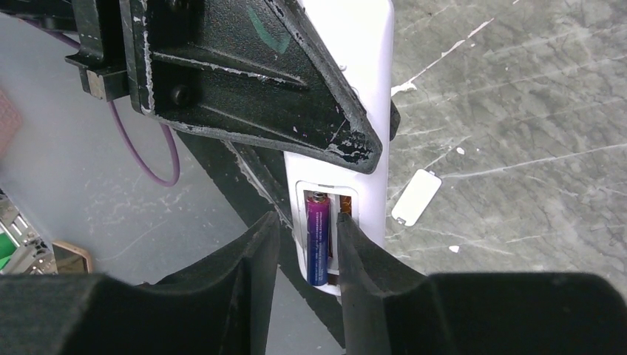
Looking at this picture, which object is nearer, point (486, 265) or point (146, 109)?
point (146, 109)

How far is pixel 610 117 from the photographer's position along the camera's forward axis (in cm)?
26.9

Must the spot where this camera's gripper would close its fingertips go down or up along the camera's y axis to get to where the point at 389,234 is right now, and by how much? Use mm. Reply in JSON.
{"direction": "down", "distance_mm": 46}

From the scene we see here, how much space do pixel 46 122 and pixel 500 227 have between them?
625mm

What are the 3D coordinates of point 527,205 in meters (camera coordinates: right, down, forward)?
(0.201, 0.028, 0.308)

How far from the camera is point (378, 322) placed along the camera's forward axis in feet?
0.17

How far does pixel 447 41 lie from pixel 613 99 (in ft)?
0.47

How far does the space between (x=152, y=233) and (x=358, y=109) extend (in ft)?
1.51

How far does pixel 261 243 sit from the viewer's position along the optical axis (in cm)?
10.0

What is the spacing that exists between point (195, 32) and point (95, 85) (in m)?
0.04

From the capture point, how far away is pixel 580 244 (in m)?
0.30

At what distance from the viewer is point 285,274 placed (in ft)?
1.36

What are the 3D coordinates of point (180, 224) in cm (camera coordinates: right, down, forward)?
(-19.6, 6.8, 44.9)

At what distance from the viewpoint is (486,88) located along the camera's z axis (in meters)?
0.29

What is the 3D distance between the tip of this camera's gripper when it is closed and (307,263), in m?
0.02

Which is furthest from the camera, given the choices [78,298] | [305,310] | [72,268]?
[72,268]

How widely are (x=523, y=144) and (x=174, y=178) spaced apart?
1.334 feet

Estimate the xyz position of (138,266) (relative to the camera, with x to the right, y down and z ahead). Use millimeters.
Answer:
(-286, 143, 503)

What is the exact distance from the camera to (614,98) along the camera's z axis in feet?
0.87

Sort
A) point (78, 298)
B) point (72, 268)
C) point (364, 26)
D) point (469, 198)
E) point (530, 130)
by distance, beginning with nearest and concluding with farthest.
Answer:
point (78, 298) → point (364, 26) → point (530, 130) → point (469, 198) → point (72, 268)

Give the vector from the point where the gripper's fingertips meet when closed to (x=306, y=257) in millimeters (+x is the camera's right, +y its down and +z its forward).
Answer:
(-1, 21, 8)

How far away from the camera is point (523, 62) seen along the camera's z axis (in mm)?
277

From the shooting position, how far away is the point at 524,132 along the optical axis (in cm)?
29.1

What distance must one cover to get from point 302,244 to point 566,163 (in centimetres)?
27.1

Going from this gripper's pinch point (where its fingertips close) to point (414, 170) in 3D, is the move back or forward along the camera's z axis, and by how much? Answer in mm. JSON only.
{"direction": "forward", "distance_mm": 183}

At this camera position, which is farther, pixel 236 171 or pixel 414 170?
pixel 236 171

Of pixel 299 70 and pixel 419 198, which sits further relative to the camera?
pixel 419 198
